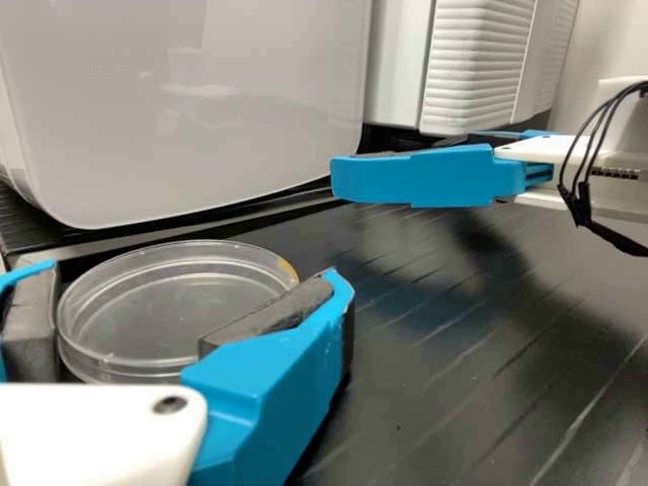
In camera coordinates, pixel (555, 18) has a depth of 48 cm.
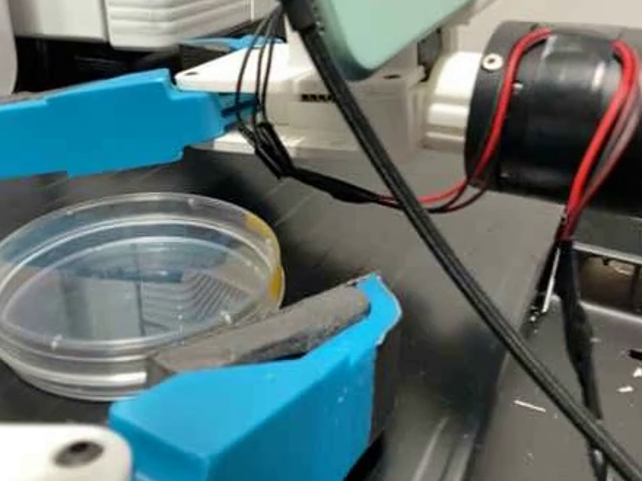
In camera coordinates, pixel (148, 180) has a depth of 31 cm.
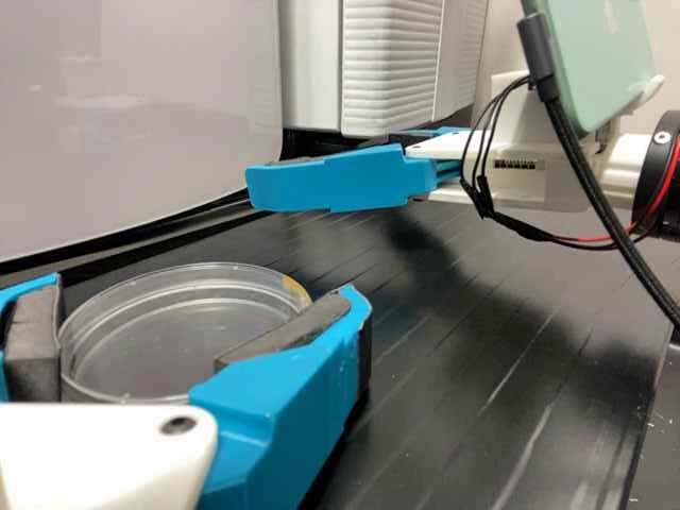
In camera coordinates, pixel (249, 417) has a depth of 8 cm.
